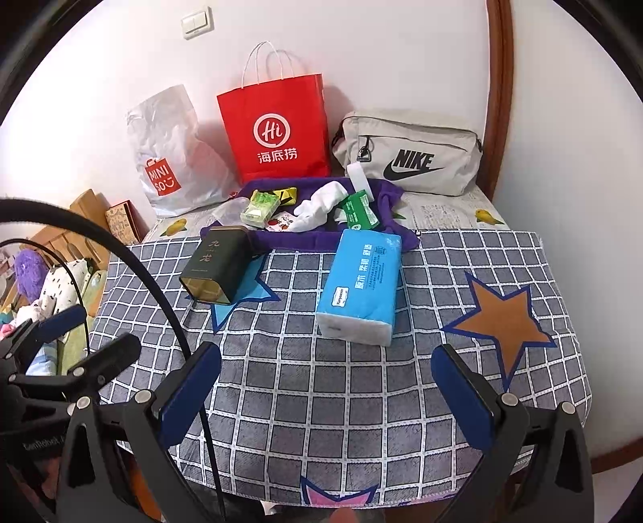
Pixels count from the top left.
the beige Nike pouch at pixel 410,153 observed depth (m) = 0.480
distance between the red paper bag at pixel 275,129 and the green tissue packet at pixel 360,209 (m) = 0.275
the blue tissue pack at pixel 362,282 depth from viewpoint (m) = 0.293
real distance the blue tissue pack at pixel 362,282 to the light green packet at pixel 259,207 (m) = 0.277
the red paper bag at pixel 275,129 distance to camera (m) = 0.481
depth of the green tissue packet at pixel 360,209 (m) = 0.441
